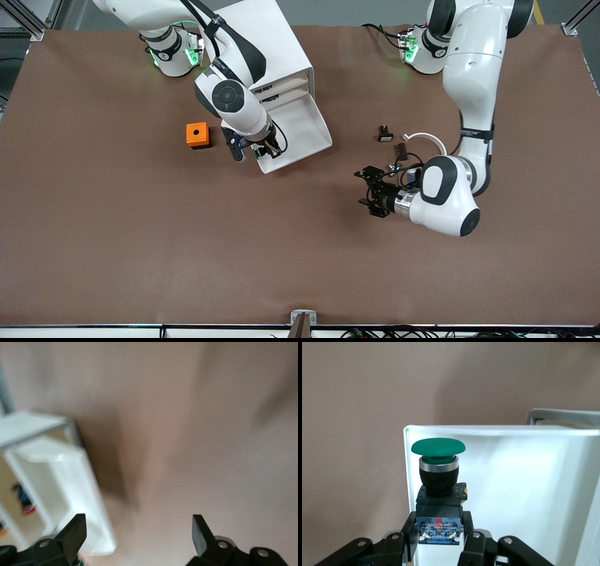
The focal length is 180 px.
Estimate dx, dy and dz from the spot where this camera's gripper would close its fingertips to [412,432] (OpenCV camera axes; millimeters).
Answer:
(-34, -85, 40)

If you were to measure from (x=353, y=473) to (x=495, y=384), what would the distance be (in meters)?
0.275

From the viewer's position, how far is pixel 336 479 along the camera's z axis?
0.307m

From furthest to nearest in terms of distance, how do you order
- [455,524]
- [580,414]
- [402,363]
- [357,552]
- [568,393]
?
[568,393], [402,363], [580,414], [455,524], [357,552]

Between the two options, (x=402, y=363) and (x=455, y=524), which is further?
(x=402, y=363)

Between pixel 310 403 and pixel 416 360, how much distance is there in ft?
0.572

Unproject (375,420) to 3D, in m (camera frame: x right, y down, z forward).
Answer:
(-0.121, -0.053, 0.283)

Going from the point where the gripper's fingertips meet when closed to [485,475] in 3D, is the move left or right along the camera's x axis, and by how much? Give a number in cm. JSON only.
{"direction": "right", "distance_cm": 5.7}

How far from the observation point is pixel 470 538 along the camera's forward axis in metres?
0.113

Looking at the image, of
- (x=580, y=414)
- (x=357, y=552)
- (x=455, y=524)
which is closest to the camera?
(x=357, y=552)

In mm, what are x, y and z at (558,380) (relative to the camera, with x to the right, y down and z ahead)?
(164, -114, 275)

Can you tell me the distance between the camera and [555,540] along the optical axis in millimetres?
284

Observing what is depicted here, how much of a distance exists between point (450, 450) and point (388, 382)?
20.2 centimetres

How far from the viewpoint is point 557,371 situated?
0.272 metres

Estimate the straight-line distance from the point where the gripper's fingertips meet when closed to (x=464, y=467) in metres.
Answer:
0.099

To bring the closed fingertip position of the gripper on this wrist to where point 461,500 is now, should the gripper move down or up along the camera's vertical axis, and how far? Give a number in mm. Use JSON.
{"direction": "up", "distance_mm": 26}

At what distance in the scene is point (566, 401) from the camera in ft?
0.934

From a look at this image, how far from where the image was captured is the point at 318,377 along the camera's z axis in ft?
0.856

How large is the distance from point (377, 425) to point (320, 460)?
0.377ft

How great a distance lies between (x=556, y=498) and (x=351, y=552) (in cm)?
26.2

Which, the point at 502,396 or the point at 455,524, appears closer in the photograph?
the point at 455,524

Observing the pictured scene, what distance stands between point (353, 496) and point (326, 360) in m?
0.217

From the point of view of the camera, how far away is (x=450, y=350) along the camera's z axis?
0.847ft

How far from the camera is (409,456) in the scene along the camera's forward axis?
20.6 cm

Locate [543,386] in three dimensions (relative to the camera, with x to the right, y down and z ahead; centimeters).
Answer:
(14.2, -10.6, 27.7)

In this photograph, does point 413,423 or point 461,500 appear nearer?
point 461,500

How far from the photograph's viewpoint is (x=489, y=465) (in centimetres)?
24.4
